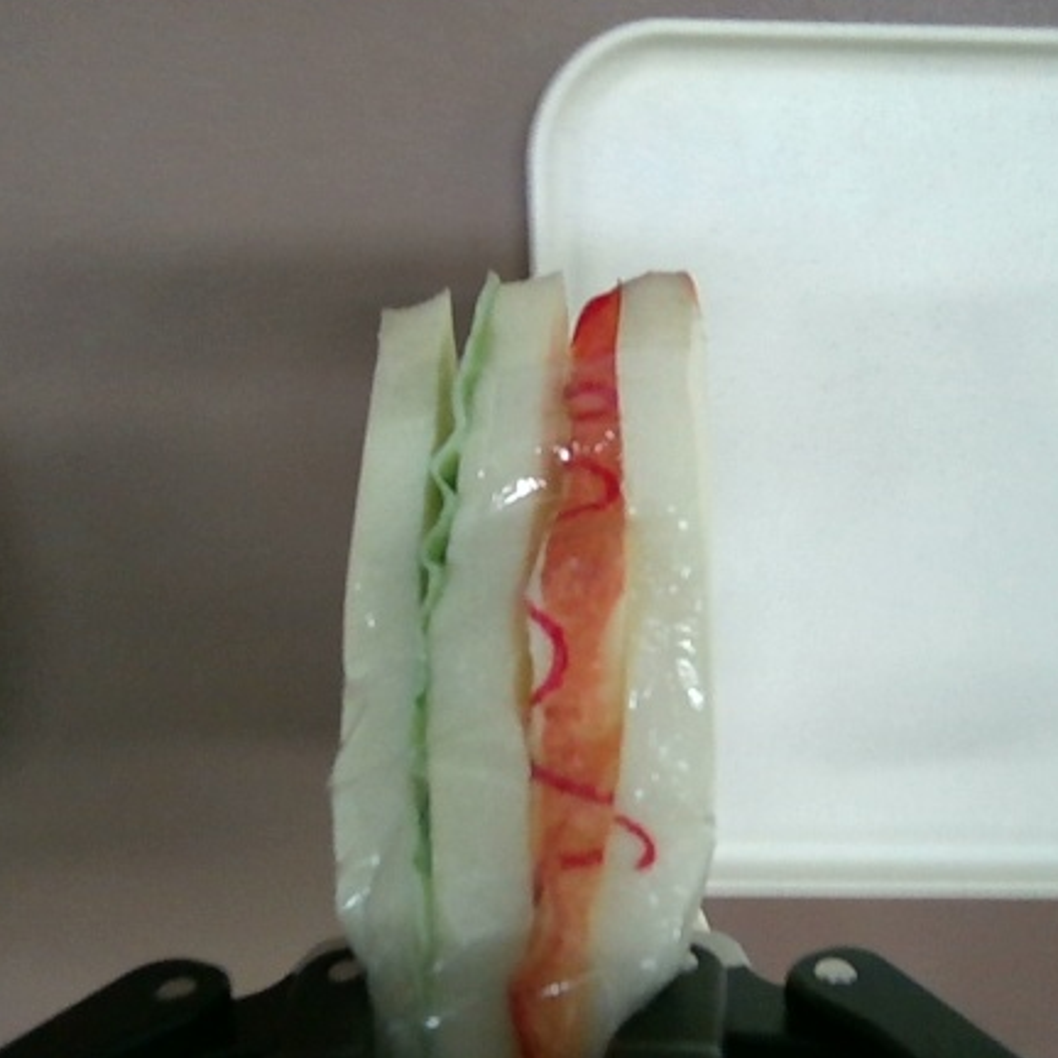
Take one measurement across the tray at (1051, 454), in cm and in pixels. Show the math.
True size ≈ 27.9 cm
Opposite edges: (985, 30), (985, 895)
Size in the image = 895 - 30 = 865 px
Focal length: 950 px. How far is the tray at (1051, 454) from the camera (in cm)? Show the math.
Distance = focal length × true size / size in the image = 950 × 27.9 / 865 = 30.6 cm
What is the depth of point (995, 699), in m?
0.32
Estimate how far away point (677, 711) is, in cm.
11.4
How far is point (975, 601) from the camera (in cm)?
30.2
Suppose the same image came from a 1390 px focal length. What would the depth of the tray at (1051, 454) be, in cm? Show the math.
Distance = focal length × true size / size in the image = 1390 × 27.9 / 865 = 44.8 cm
